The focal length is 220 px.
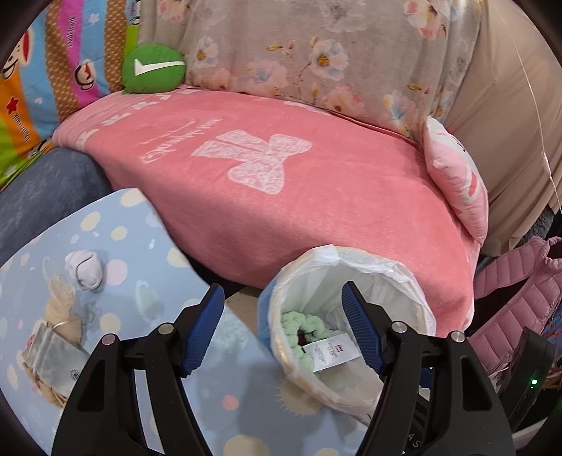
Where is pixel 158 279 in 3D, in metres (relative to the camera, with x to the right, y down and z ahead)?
(-0.173, 0.073, 0.264)

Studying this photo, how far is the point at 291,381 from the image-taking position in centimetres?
20.7

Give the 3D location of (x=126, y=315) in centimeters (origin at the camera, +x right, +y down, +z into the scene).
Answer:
(-20.4, 11.6, 21.3)

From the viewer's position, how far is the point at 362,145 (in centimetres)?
61.5

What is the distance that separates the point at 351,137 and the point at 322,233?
1.500 ft

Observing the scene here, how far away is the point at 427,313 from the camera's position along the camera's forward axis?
268 mm

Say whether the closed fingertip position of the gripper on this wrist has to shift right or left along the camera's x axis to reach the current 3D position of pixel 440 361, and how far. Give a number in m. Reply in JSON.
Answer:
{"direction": "right", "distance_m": 0.067}

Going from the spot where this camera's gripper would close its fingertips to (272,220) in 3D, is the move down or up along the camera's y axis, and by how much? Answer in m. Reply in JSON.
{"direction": "up", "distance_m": 0.047}

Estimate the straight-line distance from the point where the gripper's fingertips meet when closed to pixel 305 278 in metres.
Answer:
0.210

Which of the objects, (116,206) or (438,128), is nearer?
(116,206)

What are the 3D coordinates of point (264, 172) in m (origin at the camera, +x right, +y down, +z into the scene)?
(-0.033, -0.108, 0.410)

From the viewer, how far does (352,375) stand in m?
0.319

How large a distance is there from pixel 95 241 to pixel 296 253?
0.364 metres

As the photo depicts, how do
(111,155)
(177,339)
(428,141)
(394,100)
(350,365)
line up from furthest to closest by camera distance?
(394,100) > (428,141) > (111,155) > (350,365) > (177,339)

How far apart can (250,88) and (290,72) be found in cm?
21.3

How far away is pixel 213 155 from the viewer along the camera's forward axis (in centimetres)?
42.0

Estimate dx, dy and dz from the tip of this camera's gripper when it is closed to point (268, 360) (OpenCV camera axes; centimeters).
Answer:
(-1.5, 12.3, 9.2)

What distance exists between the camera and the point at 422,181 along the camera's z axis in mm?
534

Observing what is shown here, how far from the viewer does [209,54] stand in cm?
72.3

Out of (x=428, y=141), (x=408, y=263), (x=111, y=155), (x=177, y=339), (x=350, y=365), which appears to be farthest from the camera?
(x=428, y=141)

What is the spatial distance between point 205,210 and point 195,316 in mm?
324

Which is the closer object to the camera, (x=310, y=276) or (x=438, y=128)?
(x=310, y=276)

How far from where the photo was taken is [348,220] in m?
0.365

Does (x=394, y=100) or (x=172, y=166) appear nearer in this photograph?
(x=172, y=166)

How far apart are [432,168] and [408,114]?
38.1 cm

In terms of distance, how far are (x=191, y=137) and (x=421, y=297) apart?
0.595 m

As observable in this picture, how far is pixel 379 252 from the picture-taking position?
329mm
